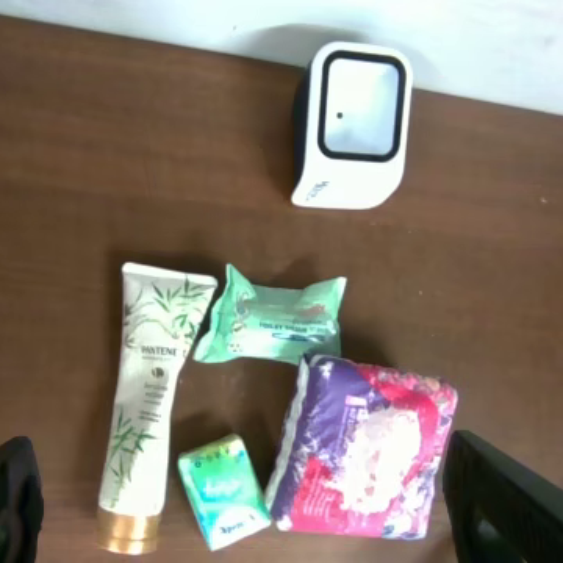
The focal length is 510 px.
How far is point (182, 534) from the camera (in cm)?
41.0
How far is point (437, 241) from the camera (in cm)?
50.0
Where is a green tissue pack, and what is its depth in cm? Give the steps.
Position in the image: (272, 322)
Edge pixels: (212, 313), (336, 323)
Span in pixels = √((336 − 212)² + (323 − 313)²) = 124 px
Real span ≈ 10.5 cm
Depth = focal length × real span ÷ span in pixels = 510 × 10.5 ÷ 124 = 43.2 cm
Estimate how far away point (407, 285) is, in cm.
48.6
